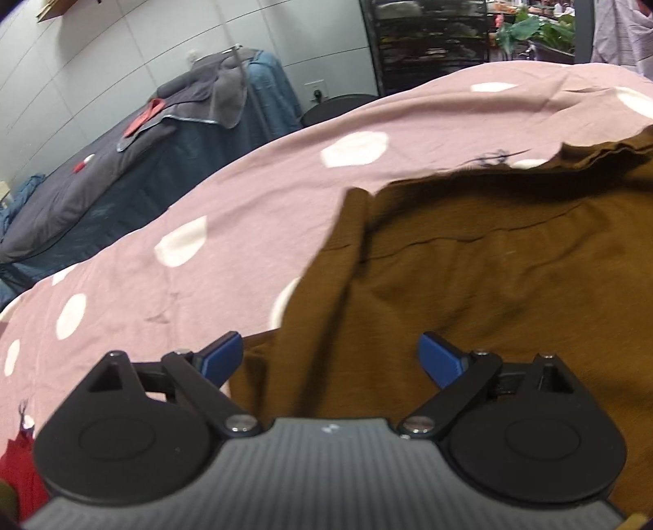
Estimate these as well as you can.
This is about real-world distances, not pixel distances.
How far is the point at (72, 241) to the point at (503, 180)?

~112.7 centimeters.

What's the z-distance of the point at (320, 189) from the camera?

~27.0 centimeters.

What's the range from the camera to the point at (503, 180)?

~17.5 centimeters.

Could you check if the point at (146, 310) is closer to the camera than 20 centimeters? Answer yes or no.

No.

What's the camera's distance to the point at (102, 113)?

~107.4 centimeters.

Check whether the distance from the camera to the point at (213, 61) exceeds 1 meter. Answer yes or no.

No.

